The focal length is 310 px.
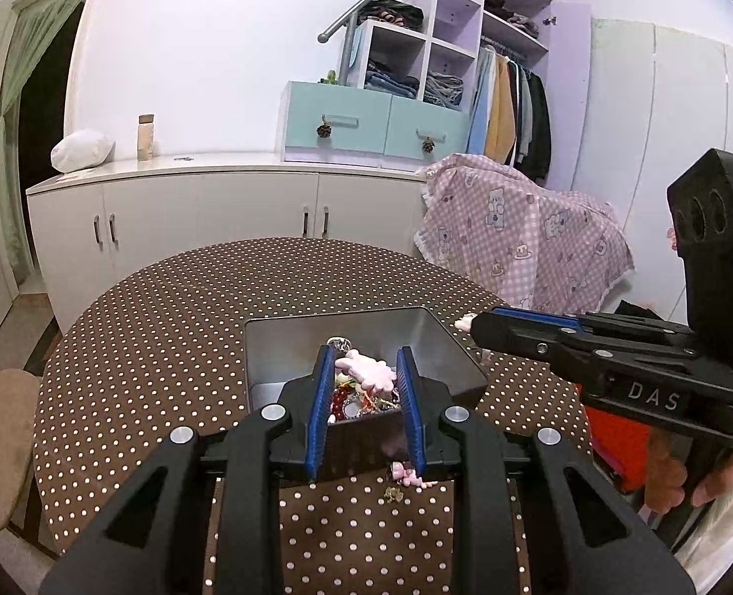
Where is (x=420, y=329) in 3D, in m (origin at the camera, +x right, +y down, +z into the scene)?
(0.043, 0.026, 0.246)

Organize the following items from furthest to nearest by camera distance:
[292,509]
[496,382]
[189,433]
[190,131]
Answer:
[190,131], [496,382], [292,509], [189,433]

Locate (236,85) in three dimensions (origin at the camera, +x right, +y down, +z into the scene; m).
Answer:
(-0.559, -0.892, 0.993)

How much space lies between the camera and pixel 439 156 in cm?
110.5

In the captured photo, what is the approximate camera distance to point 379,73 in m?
0.889

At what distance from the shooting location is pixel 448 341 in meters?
0.214

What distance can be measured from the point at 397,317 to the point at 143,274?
13.34 inches

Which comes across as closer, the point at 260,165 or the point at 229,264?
the point at 229,264

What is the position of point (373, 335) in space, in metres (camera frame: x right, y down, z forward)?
(0.005, 0.029, 0.239)

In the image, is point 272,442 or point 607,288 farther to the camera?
point 607,288

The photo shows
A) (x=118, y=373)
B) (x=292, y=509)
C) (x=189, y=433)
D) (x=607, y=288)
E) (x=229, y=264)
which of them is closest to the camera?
(x=189, y=433)

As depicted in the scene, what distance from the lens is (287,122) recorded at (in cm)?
87.0

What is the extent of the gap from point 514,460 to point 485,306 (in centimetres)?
34.5

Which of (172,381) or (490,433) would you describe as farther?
(172,381)

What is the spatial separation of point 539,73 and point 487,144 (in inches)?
26.05

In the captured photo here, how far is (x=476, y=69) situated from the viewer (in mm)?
960

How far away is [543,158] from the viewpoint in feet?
3.822

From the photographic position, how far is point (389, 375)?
4.91 inches

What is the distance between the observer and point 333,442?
14.4cm

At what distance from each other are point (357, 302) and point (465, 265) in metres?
0.753

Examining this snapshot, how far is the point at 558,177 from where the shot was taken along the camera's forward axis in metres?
1.194

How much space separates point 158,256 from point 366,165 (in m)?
0.803

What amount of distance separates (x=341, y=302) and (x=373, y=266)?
0.116 m
